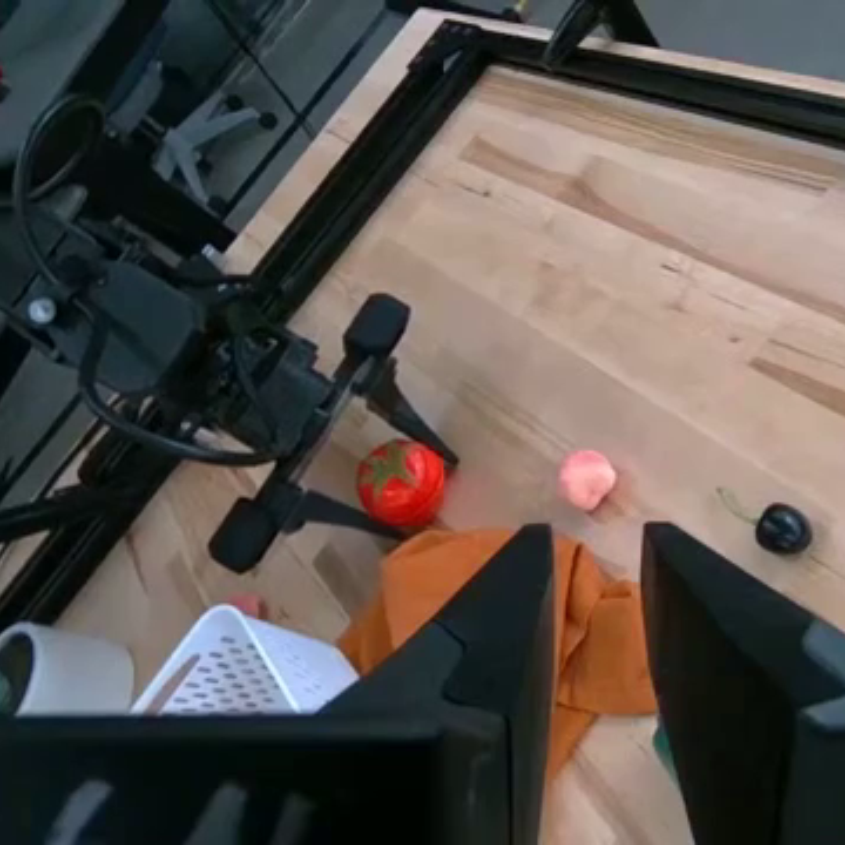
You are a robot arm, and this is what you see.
Ignoring the half of the frame that the pink toy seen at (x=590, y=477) is missing from, which half remains to look at, right or left?
right

Suppose I flip the picture like a mirror. Where does the pink toy land relative to the red tomato seen at (x=402, y=470): right or left?
left

